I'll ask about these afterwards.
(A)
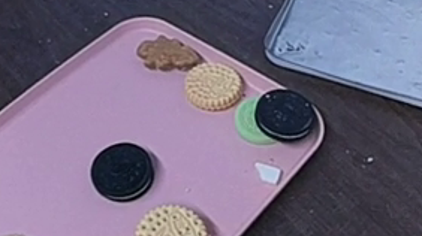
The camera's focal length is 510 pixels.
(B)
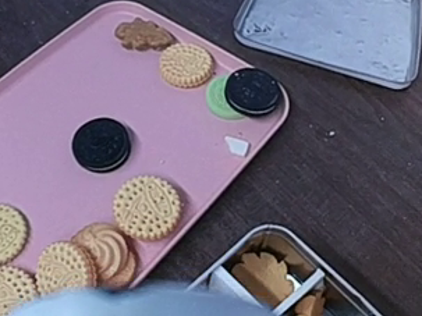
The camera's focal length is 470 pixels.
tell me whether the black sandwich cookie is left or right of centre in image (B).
Left
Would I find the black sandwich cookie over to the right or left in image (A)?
Left
